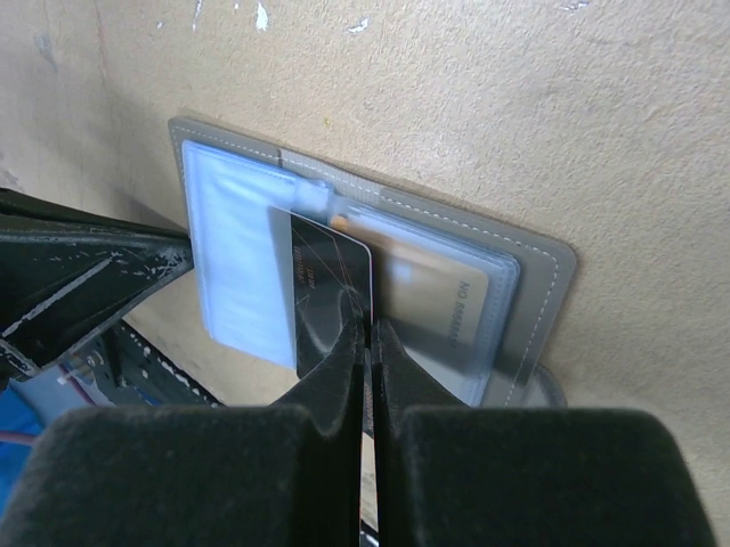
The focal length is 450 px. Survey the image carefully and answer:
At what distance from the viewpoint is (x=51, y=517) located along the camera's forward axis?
0.030 metres

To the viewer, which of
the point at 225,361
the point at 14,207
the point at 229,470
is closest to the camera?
the point at 229,470

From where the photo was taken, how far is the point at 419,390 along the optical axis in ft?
0.284

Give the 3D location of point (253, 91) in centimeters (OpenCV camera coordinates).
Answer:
(-4.1, -6.4, 15.2)

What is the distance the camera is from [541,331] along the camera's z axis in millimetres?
130

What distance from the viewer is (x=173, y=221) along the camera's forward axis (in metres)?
0.220

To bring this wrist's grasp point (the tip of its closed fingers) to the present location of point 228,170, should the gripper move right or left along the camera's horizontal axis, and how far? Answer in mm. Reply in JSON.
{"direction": "left", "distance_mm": 52}

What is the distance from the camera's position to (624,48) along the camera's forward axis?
0.090 metres

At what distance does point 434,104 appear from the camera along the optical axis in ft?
0.388

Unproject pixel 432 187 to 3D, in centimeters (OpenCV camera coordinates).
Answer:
(1.7, -2.7, 13.0)

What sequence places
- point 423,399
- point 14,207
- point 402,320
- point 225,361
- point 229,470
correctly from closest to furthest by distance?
1. point 229,470
2. point 423,399
3. point 402,320
4. point 14,207
5. point 225,361

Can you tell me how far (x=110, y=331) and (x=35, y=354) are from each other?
0.163 meters

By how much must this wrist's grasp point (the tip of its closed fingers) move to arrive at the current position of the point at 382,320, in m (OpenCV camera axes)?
(0.005, -0.002, 0.002)

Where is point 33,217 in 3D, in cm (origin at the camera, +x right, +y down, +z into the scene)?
(-13.6, -2.5, 17.7)

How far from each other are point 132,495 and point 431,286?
0.116 meters

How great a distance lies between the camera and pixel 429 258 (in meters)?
0.136

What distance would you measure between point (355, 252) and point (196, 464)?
115 millimetres

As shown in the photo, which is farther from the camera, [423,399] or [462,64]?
[462,64]

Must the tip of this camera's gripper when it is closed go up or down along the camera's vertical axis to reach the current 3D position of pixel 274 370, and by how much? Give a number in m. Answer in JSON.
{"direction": "down", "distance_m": 0.031}

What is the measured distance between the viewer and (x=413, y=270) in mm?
142

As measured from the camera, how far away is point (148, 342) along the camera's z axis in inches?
12.40

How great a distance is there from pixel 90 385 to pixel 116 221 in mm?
318

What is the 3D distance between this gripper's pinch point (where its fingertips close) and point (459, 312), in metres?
0.030

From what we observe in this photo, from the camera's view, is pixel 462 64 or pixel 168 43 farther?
pixel 168 43

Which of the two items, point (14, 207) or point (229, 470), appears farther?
point (14, 207)

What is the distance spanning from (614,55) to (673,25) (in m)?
0.010

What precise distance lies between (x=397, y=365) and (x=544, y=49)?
77 mm
